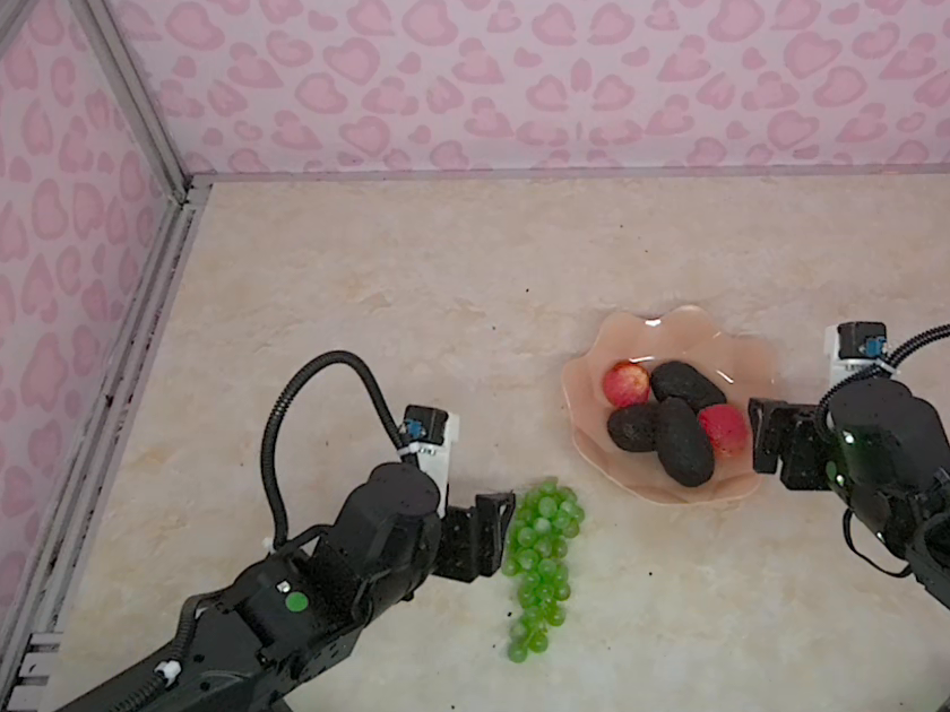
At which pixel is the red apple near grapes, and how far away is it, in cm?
(625, 382), 94.6 cm
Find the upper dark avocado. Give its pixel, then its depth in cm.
(632, 427), 91.6 cm
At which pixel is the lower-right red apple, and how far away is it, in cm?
(727, 432), 90.0 cm
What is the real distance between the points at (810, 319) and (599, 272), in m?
0.275
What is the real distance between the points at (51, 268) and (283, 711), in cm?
58.8
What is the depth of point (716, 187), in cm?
122.7
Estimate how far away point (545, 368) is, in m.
1.019
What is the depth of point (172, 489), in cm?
94.5
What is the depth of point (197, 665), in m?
0.532
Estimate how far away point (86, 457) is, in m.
1.008
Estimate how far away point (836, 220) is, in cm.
118.4
